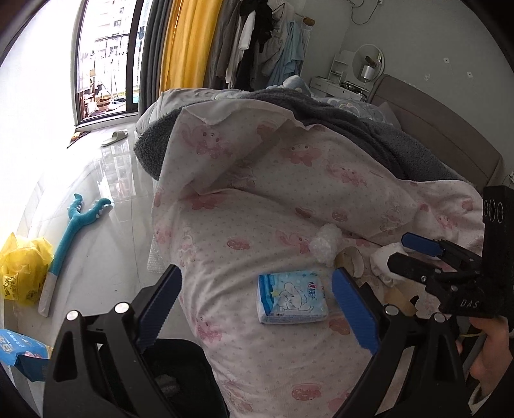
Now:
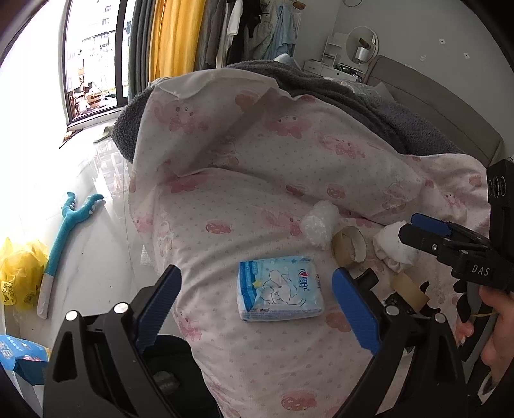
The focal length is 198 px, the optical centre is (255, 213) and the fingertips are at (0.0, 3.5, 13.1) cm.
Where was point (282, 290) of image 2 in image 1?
[294, 298]
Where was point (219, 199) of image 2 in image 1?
[238, 218]
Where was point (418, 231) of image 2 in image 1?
[408, 262]
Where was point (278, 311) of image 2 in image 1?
[291, 315]
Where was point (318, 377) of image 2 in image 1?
[322, 371]
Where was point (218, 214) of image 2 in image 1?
[238, 232]
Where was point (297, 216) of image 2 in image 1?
[305, 237]
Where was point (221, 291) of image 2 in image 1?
[241, 299]
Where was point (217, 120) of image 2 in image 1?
[239, 147]
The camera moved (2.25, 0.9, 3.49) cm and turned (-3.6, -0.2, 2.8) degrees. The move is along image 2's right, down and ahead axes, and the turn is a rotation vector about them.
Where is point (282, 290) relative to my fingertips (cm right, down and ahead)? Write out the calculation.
Same point in image 1: (294, 298)
Lens distortion: too large to triangulate
Depth by eye: about 15.9 cm
Right of the camera: about 2.3 cm
Down from the camera: about 6.6 cm
Offset = (right, down, depth) - fingertips = (2.3, 6.6, 15.9) - (0.0, 3.5, 13.1) = (2.3, 3.1, 2.8) cm
Is that point where the fingertips would close? no
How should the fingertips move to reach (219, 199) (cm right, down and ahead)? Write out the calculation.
Same point in image 1: (238, 218)
Lens distortion: small
Corrected for the turn = (238, 218) rotated by (3.6, 0.2, -2.8) degrees = (239, 206)
Shift in x = 239 - 219 = 20 px
Pixels from centre = 239 - 255 = -16 px
Depth = (focal length * move right - pixels from centre * move ahead) / shift = (198 * 2.25 - (-16) * 3.49) / 20 = (445.5 - (-55.84)) / 20 = 501.34 / 20 = 25.1 cm
Right of the camera = (x - centre x) * depth / focal length = (219 - 255) * 25.1 / 198 = -4.6 cm
Down from the camera = (y - centre y) * depth / focal length = (199 - 213) * 25.1 / 198 = -1.8 cm
Offset = (right, down, depth) - fingertips = (-4.6, -1.8, 25.1) - (0.0, 3.5, 13.1) = (-4.6, -5.3, 12.0) cm
Is that point where the fingertips would close? no
